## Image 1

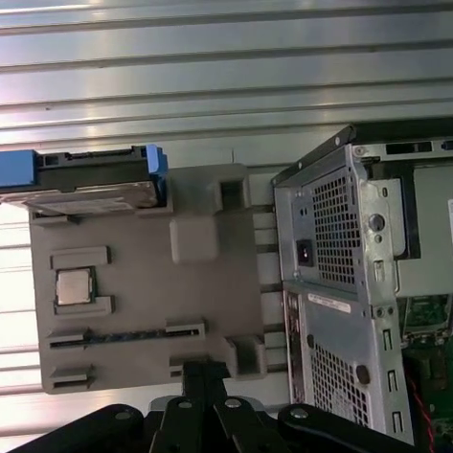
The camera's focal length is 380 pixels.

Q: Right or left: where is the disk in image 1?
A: Left
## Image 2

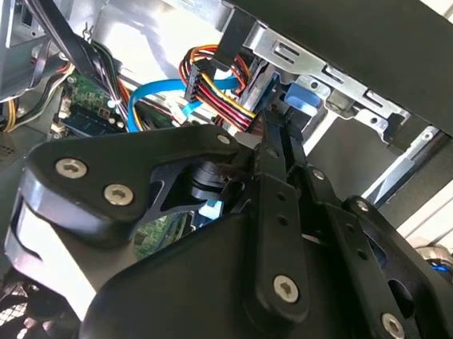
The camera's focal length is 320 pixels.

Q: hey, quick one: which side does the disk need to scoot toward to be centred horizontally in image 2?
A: Left
